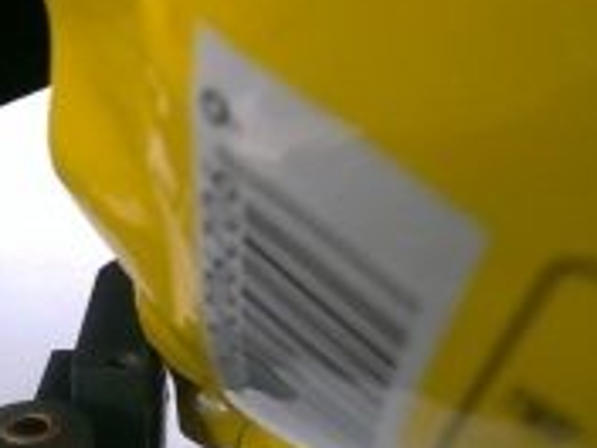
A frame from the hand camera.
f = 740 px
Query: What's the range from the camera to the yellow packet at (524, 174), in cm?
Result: 4.4 cm.
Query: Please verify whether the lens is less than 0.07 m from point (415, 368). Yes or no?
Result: Yes.
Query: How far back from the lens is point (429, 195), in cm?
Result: 4.7 cm.
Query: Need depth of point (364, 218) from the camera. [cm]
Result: 5.0 cm.
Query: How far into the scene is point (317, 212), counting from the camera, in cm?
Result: 5.1 cm.
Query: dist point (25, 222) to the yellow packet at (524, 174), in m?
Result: 0.325 m.
